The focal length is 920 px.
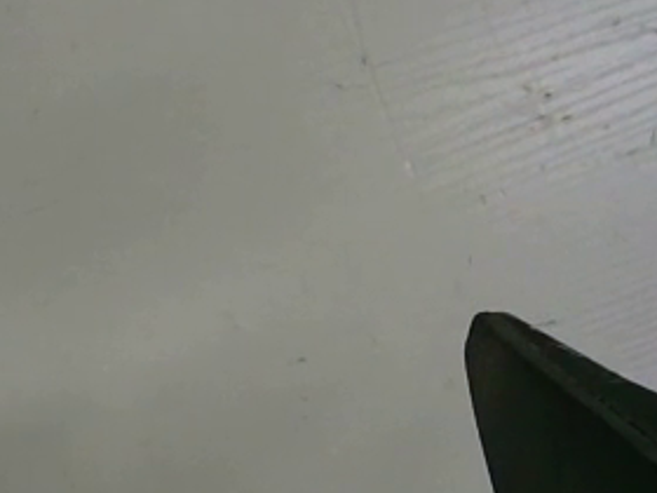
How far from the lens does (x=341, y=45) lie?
299mm

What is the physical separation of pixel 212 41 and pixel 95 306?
97 millimetres

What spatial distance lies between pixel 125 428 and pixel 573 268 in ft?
0.51

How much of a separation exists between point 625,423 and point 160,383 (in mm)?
223

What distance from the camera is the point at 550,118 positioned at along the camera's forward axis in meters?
0.29

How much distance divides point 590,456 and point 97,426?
22.9 centimetres

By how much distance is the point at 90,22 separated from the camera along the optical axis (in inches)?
11.93

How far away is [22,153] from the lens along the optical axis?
0.30 meters

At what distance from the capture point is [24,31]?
30.4cm

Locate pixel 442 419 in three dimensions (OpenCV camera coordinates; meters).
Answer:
(0.035, 0.055, 0.298)

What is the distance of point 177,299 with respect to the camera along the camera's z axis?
302mm

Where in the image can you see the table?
(200, 10)

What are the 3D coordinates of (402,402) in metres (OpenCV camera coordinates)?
(0.023, 0.050, 0.298)

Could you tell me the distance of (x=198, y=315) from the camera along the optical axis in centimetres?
30.2

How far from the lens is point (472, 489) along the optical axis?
0.977 ft
